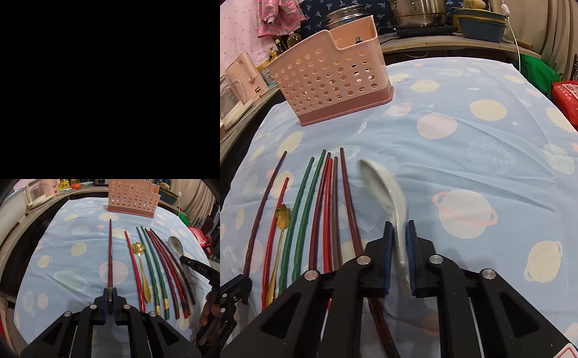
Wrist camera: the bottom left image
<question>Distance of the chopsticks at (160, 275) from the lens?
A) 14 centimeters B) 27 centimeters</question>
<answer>A</answer>
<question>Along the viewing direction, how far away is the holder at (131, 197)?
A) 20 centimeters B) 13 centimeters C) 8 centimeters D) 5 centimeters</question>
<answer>A</answer>
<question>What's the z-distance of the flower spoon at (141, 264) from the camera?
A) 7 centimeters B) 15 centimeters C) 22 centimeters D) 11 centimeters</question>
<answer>B</answer>
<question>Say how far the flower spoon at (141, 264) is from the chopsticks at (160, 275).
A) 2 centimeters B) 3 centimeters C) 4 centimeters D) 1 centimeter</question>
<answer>C</answer>
